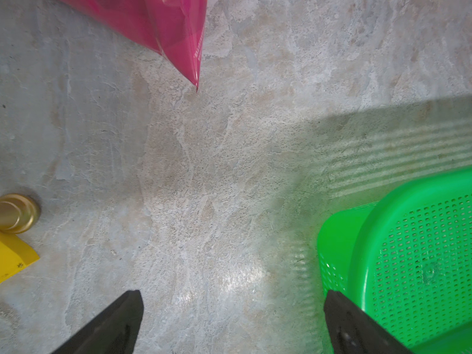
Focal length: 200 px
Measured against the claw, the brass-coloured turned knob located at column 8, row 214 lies left.
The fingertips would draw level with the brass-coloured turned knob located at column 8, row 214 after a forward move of 6.0 cm.
